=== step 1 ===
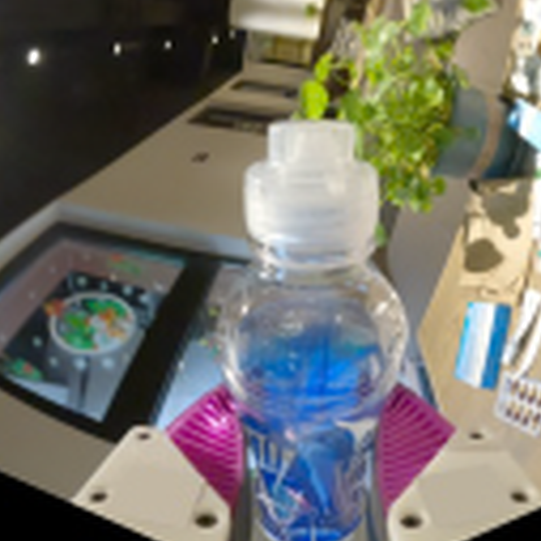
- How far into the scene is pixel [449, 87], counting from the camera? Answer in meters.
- Approximately 0.36 m.
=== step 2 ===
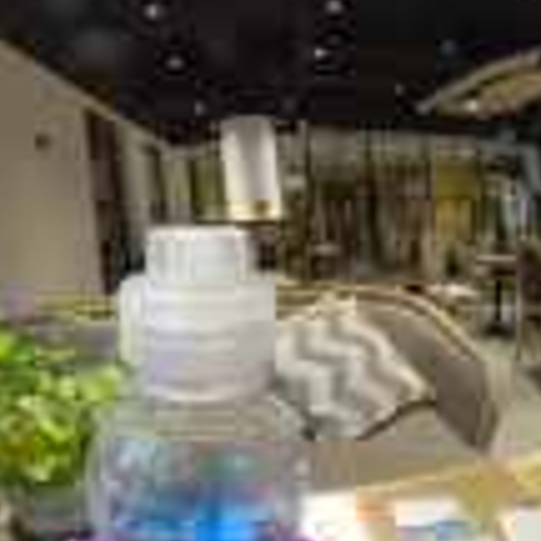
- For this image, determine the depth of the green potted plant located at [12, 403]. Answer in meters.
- Around 0.41 m.
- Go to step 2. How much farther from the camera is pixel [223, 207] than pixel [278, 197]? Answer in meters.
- 0.82 m farther.
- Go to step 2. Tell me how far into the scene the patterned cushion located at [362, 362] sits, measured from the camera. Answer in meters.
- Maybe 1.26 m.
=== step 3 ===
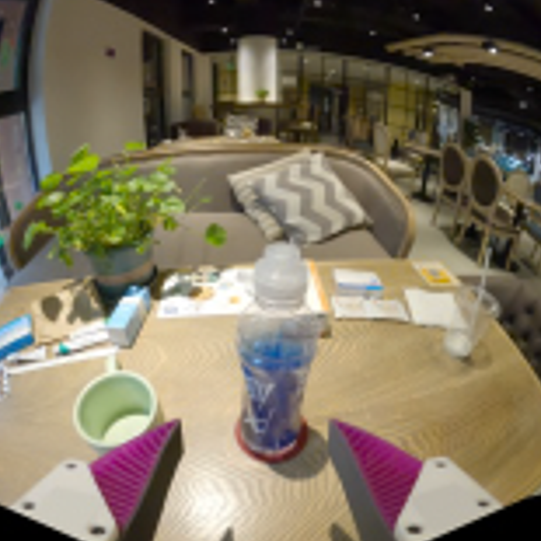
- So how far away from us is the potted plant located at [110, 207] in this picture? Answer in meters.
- About 0.46 m from the camera.
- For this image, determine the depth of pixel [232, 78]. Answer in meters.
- 5.32 m from the camera.
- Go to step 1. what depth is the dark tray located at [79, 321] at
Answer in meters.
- Roughly 1.41 m from the viewpoint.
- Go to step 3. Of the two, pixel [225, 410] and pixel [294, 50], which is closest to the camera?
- That's pixel [225, 410].
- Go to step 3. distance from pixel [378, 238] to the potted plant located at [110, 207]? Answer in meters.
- Roughly 1.16 m in a straight line.
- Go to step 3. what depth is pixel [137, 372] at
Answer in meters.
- It's about 0.41 m away.
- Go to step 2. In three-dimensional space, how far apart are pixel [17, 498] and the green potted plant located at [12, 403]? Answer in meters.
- Estimated: 0.11 m.
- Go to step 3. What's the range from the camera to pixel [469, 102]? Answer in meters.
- Around 4.46 m.
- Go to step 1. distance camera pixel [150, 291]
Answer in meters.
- Around 1.65 m.
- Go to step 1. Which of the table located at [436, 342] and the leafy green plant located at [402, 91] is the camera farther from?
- My answer is the table.
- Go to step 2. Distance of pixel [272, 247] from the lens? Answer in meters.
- I'd say 4.67 m.
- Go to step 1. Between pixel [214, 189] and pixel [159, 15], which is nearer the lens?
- Pixel [214, 189] is closer.
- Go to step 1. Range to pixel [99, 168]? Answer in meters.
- Somewhere near 2.47 m.
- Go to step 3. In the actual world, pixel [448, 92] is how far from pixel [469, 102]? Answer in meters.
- I get 0.62 m.
